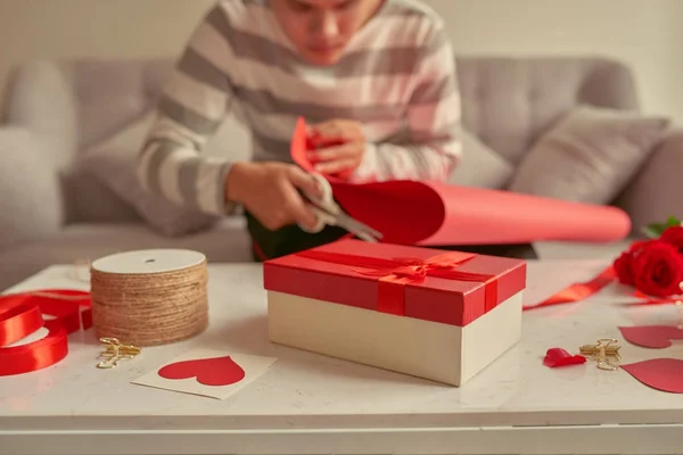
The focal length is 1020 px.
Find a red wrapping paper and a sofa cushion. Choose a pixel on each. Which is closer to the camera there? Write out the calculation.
Red wrapping paper: pixel (465, 212), depth ~ 125.7 cm
Sofa cushion: pixel (128, 185), depth ~ 217.0 cm
Compare the depths: 125.7 < 217.0
Closer: red wrapping paper
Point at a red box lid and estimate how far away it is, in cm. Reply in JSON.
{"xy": [400, 280], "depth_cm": 95.3}
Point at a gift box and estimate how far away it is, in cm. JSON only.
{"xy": [396, 307], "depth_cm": 94.6}
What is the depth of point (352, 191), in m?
1.262
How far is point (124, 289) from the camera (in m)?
1.018
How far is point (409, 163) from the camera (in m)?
1.547
